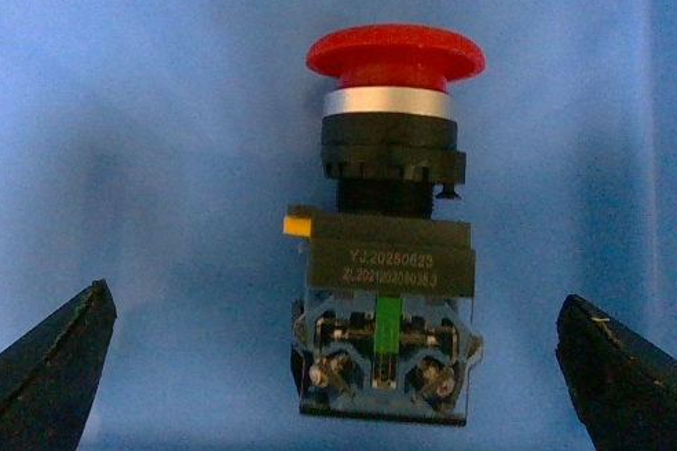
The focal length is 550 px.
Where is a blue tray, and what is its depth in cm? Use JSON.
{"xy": [43, 112], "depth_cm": 13.9}
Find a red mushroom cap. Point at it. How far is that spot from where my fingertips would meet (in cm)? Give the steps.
Where the fingertips would meet: at (325, 290), depth: about 10.2 cm
Red mushroom cap: at (394, 55), depth: about 10.4 cm
Forward = object depth - fingertip depth = 10.4 - 10.2 = 0.2 cm
Right of the fingertips: about 1.3 cm
Down from the fingertips: about -4.4 cm
Distance = sqrt(forward^2 + right^2 + down^2) = sqrt(0.2^2 + 1.3^2 + (-4.4)^2) = 4.6 cm
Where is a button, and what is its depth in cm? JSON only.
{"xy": [388, 235], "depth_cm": 10.2}
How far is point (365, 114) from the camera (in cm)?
10.5
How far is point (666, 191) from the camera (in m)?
0.136
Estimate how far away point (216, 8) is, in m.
0.143
